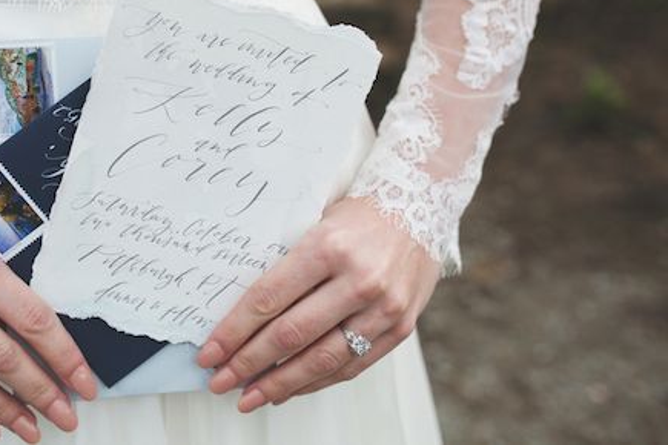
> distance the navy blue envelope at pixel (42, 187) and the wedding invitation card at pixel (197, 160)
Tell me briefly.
Estimated: 8.3 centimetres.
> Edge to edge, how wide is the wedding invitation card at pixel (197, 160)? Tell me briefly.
13.4 centimetres or so.
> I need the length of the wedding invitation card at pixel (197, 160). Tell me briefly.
around 18.9 centimetres
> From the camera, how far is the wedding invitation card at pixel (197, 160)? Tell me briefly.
About 74.7 centimetres from the camera.
